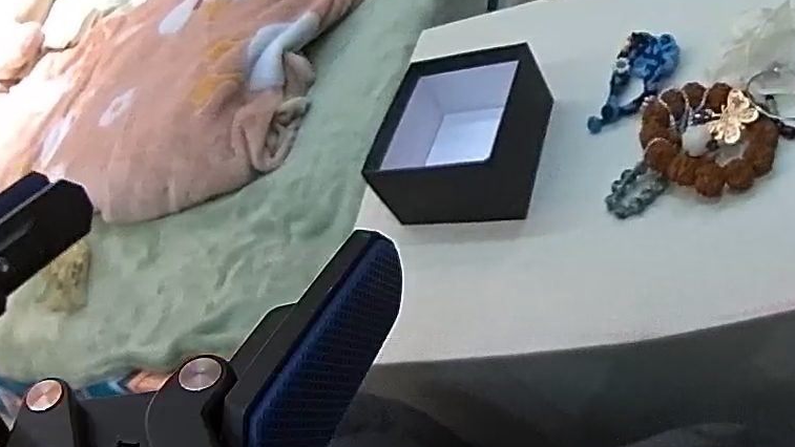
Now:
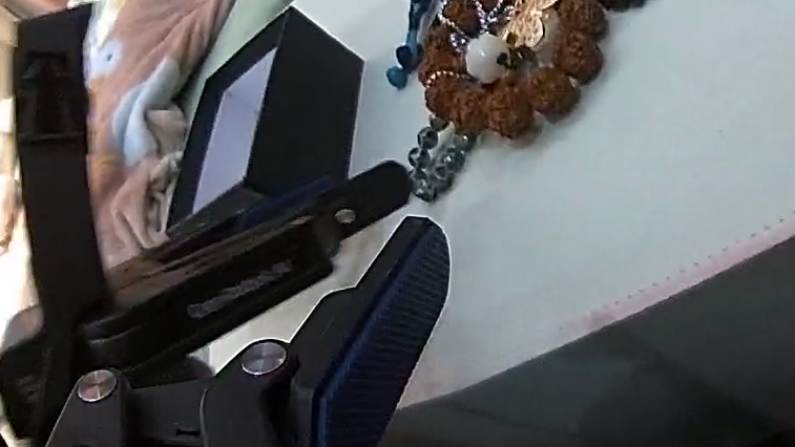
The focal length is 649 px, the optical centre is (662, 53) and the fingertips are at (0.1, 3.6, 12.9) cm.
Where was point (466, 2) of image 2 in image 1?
[678, 96]
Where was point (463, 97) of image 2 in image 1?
[679, 160]
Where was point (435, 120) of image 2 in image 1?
[644, 167]
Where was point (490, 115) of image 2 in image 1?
[699, 178]
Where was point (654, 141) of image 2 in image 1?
out of view
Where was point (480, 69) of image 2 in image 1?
[692, 147]
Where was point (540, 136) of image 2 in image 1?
[721, 200]
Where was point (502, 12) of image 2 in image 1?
[704, 112]
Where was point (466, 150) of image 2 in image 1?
[659, 192]
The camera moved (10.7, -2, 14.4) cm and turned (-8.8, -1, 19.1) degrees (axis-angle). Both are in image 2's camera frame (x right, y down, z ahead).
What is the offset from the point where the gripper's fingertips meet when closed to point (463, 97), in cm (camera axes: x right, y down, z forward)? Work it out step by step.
Same point in image 1: (679, 160)
Lens distortion: small
With the camera's turn undone = (679, 160) rotated by (8.8, 1, -19.1) degrees = (707, 48)
Parallax in x = 707 - 463 = 244 px
Pixels from centre = 707 - 662 = 45 px
Depth = (focal length * move right - pixels from centre * move ahead) / parallax = (649 * 10.7 - 45 * 14.4) / 244 = (6944.3 - 648) / 244 = 6296.3 / 244 = 25.8 cm
Right of the camera ≈ -8.2 cm
Down from the camera ≈ 1.8 cm
From the fingertips = (right, down, depth) - fingertips = (-8.2, 1.8, 25.8) - (0.1, 3.6, 12.9) = (-8.3, -1.8, 12.9) cm
Between the fingers? no
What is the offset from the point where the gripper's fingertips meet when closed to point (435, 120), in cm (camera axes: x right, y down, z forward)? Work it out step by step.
Same point in image 1: (644, 167)
Lens distortion: small
With the camera's turn undone = (644, 167) rotated by (8.8, 1, -19.1) degrees = (677, 66)
Parallax in x = 677 - 435 = 242 px
Pixels from centre = 677 - 662 = 15 px
Depth = (focal length * move right - pixels from centre * move ahead) / parallax = (649 * 10.7 - 15 * 14.4) / 242 = (6944.3 - 216) / 242 = 6728.3 / 242 = 27.8 cm
Right of the camera ≈ -10.2 cm
Down from the camera ≈ 3.0 cm
From the fingertips = (right, down, depth) - fingertips = (-10.2, 3.0, 27.8) - (0.1, 3.6, 12.9) = (-10.3, -0.6, 14.9) cm
Between the fingers? no
